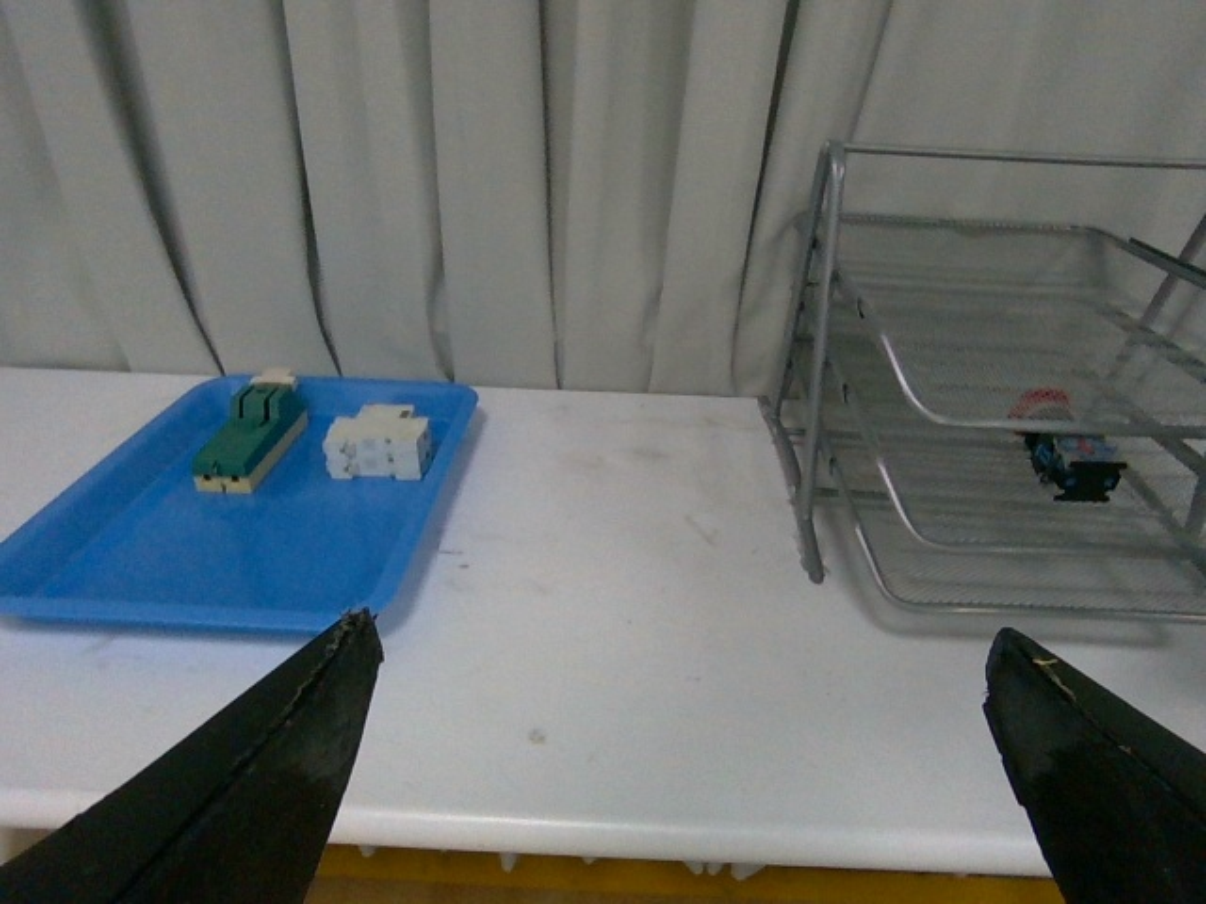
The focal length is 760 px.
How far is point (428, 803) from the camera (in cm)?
36.9
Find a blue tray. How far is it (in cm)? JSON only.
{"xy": [136, 547], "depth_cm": 53.3}
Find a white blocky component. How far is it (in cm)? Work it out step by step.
Location: (383, 441)
Edges: (325, 442), (430, 442)
Apparent size = 430 − 325 = 105 px
Real size ≈ 8.1 cm
Distance from the camera = focal length × real size ÷ apparent size = 760 × 8.1 ÷ 105 = 58.6 cm
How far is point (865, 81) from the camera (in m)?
0.596
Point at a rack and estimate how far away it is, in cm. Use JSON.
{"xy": [1052, 306], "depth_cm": 69.3}
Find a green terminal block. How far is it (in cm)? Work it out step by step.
Location: (245, 451)
Edges: (206, 490), (295, 380)
Apparent size = √((295 − 206)² + (490 − 380)²) = 141 px
Real size ≈ 11.6 cm
Distance from the camera = focal length × real size ÷ apparent size = 760 × 11.6 ÷ 141 = 62.5 cm
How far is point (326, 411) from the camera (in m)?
0.686
